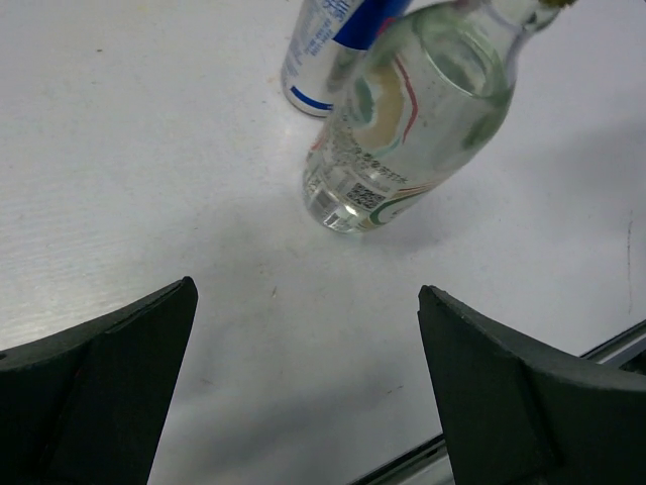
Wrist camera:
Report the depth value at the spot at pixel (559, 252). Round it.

0.30 metres

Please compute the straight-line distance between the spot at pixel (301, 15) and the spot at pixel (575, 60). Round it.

0.32 metres

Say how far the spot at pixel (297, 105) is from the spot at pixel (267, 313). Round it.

0.14 metres

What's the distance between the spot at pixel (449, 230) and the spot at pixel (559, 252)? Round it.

0.10 metres

